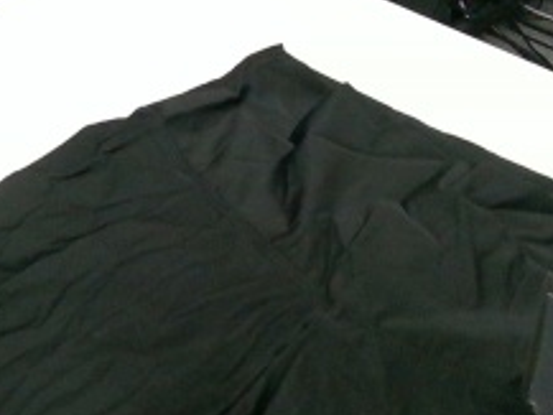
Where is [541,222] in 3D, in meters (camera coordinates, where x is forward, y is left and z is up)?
(0.284, -0.125, -0.008)

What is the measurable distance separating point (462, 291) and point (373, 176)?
0.257ft

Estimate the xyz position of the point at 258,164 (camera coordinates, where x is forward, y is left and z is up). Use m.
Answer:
(0.308, 0.011, 0.024)

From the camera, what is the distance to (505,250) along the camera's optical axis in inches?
10.67

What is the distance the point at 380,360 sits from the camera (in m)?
0.226

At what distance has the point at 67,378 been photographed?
0.722 ft

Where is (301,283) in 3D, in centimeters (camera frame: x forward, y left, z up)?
(25.2, -1.1, -3.5)

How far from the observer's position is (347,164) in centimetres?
30.6

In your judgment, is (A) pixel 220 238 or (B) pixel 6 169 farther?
(B) pixel 6 169

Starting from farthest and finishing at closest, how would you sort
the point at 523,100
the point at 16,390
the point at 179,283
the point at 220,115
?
the point at 523,100 → the point at 220,115 → the point at 179,283 → the point at 16,390

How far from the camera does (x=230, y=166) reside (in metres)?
0.307

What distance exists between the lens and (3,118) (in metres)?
0.342

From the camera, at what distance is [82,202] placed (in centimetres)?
28.6

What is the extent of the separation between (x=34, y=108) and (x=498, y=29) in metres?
1.494

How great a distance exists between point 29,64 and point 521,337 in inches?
13.60

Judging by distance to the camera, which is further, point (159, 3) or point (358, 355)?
point (159, 3)

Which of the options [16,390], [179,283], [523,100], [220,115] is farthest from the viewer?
[523,100]

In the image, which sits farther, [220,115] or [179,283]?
[220,115]

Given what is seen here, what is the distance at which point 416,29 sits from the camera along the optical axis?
0.439m

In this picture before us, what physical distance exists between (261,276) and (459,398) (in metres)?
0.095

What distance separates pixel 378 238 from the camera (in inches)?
10.79

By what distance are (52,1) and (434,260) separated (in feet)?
1.181

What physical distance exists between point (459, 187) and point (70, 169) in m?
0.206
